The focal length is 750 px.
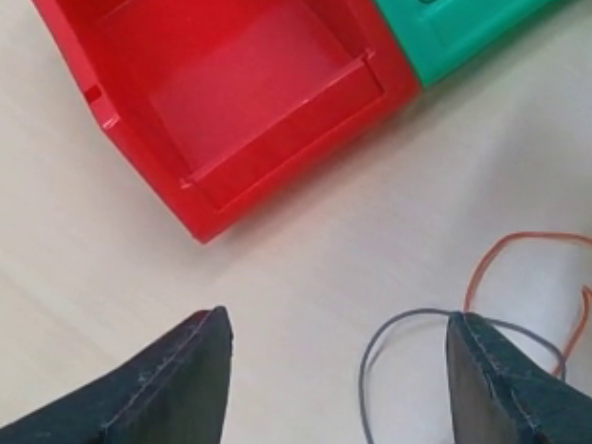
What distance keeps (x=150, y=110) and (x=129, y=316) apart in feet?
0.344

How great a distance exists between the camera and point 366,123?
330mm

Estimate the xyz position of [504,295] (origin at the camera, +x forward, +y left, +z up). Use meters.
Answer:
(0.312, -0.089, -0.031)

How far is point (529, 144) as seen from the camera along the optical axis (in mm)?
334

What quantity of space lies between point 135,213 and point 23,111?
3.94 inches

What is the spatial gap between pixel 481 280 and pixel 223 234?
0.408 feet

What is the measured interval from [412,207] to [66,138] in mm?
193

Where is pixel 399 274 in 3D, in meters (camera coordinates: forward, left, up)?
(0.330, -0.046, -0.023)

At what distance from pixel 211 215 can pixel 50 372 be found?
11.1cm

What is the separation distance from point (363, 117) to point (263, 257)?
80 millimetres

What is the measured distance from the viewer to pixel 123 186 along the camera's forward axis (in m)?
0.390

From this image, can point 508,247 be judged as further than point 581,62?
No

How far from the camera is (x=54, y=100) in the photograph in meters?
0.424

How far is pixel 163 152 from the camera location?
346mm

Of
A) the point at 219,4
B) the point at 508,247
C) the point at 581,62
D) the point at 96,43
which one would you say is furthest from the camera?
the point at 219,4

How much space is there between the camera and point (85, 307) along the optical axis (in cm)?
37.0

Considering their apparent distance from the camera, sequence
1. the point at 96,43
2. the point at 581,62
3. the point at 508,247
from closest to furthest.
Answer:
the point at 508,247
the point at 581,62
the point at 96,43

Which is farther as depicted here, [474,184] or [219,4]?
[219,4]

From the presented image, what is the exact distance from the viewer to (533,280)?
31.1 centimetres

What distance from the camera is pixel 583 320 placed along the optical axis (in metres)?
0.296

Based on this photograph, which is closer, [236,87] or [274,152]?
[274,152]

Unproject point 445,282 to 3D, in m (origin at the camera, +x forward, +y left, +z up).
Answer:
(0.322, -0.065, -0.026)

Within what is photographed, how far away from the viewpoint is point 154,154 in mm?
326
